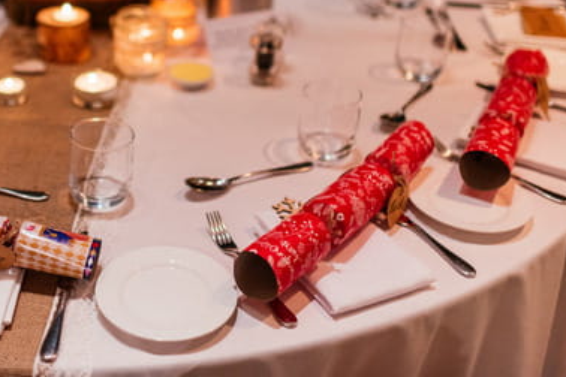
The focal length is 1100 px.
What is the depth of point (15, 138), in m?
1.477
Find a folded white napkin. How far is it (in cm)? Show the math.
Location: (361, 271)
Endpoints: (259, 223), (433, 280)
Apparent size = sqrt((433 - 259)^2 + (280 - 223)^2) = 183 px
Real size: about 20.1 cm
Depth = focal length * real size / apparent size = 1100 * 20.1 / 183 = 120.8 cm
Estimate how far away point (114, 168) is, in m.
1.334
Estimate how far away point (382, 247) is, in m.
1.247
